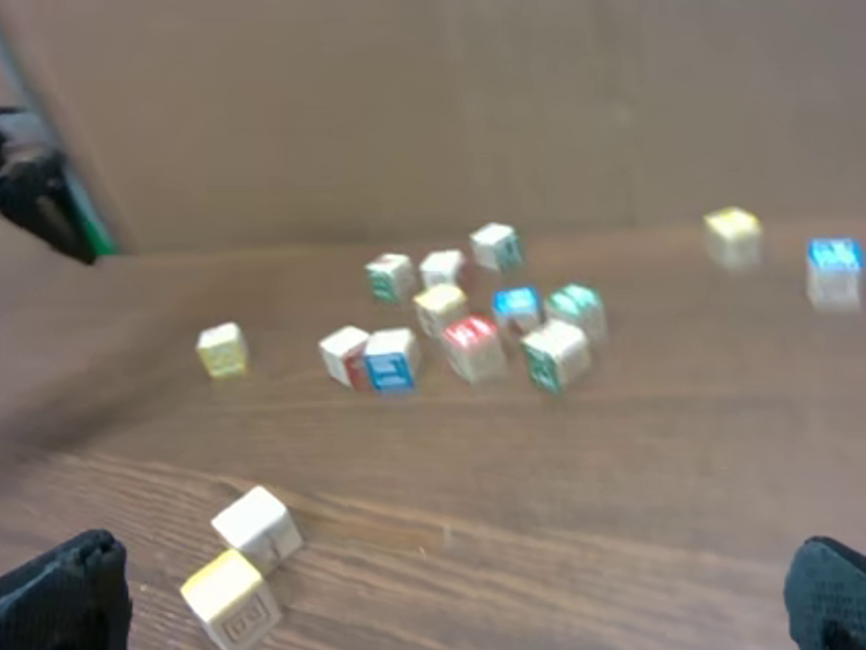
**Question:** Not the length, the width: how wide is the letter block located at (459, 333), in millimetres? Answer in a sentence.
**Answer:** The real width of the letter block located at (459, 333) is roughly 38 millimetres.

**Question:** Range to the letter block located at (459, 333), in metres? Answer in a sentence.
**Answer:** Looking through the camera, the letter block located at (459, 333) is about 0.453 metres away.

